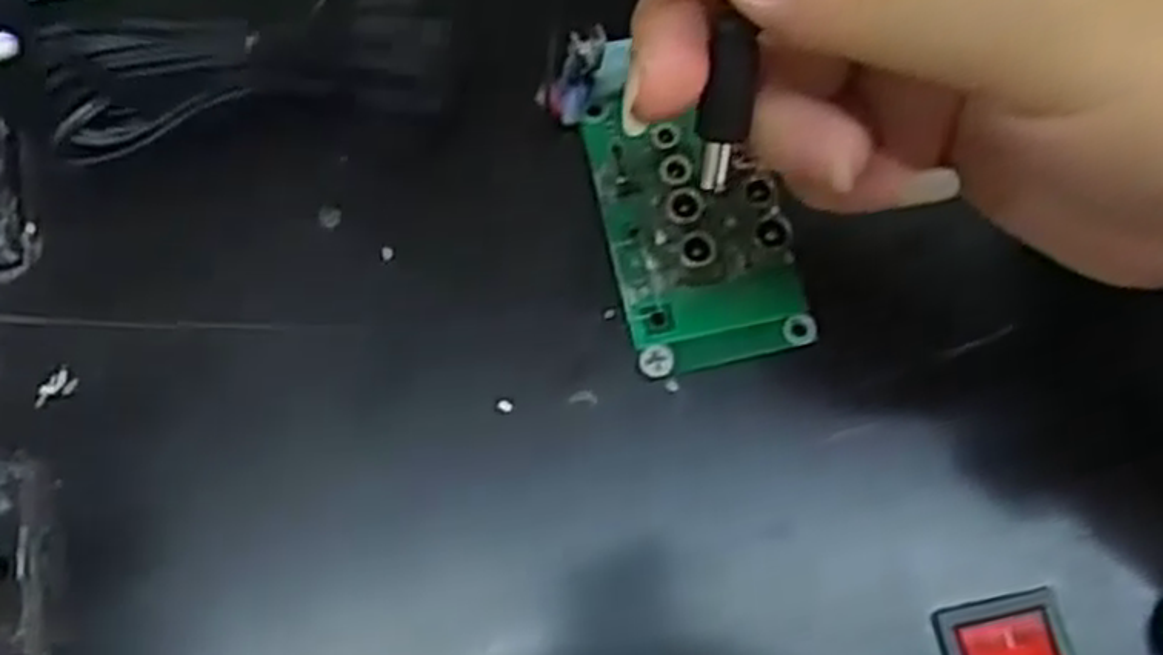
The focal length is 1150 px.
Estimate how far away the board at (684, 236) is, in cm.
25.9
